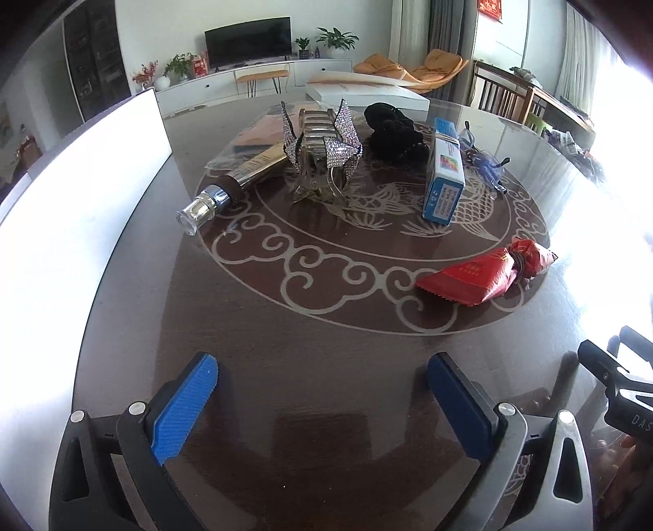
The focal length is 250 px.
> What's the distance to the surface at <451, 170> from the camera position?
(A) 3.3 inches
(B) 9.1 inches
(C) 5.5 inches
C
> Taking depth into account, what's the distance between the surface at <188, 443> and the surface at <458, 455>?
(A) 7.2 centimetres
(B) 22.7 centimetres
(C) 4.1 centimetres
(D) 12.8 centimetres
D
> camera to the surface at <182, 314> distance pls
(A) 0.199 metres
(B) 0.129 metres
B
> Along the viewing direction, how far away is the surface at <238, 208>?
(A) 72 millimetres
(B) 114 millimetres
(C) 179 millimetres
C
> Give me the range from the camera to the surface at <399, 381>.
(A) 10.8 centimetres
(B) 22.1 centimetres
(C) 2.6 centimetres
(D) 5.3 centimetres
A
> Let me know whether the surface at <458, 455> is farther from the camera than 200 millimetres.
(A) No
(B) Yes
A
